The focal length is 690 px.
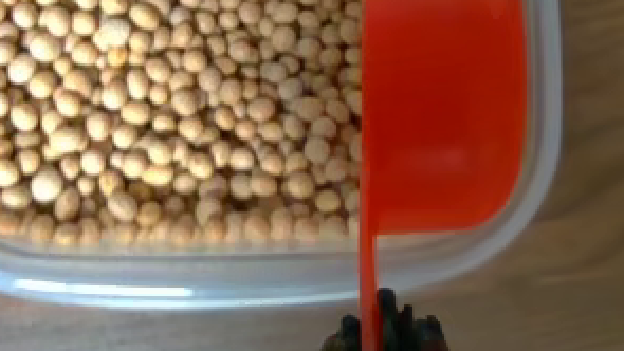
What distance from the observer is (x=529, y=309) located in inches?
9.59

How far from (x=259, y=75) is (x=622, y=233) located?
153 mm

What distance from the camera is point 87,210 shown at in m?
0.17

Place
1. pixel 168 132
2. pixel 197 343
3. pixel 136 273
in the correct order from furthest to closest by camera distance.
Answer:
pixel 197 343 → pixel 168 132 → pixel 136 273

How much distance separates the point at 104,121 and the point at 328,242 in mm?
64

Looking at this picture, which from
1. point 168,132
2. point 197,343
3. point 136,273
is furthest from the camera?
point 197,343

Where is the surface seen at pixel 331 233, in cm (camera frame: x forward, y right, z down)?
(17.6, 0.5, 1.5)

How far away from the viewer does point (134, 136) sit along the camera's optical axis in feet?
0.58

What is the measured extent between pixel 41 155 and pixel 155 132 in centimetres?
2.7

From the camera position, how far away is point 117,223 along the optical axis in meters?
0.17

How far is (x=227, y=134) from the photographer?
182 millimetres

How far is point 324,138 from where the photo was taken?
0.18 m

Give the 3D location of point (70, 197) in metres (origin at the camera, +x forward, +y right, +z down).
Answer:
(0.171, -0.058, 0.005)

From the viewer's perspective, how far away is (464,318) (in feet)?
0.79

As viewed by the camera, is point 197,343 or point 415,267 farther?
point 197,343

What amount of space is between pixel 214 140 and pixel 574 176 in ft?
0.45

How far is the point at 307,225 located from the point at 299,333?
2.73 inches

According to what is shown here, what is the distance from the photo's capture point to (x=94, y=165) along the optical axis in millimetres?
172

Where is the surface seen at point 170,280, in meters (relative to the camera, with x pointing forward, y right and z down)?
(0.160, -0.032, 0.024)

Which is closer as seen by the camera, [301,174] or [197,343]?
[301,174]

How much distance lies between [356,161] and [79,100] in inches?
2.81

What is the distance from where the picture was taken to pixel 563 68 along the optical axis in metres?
0.24

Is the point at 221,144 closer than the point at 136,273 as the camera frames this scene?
No
